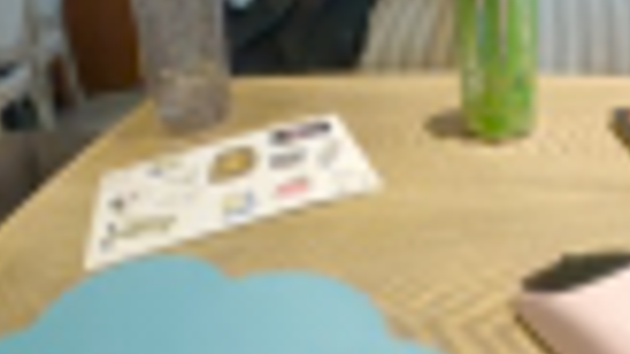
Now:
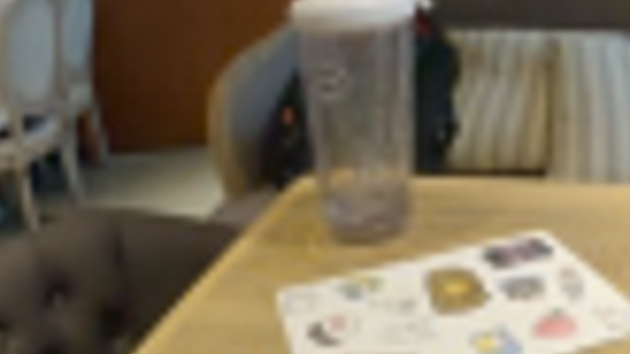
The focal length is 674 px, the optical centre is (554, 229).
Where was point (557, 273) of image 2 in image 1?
[323, 146]
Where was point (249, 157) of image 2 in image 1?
hidden
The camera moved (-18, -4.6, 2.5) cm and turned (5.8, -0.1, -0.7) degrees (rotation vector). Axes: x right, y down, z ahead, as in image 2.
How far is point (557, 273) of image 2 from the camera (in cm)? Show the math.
Same point in image 1: (323, 146)
Lens distortion: too large to triangulate
Depth by eye ≈ 47.9 cm
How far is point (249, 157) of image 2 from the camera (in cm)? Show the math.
Same point in image 1: hidden, so can't triangulate
Depth by eye ≈ 119.1 cm
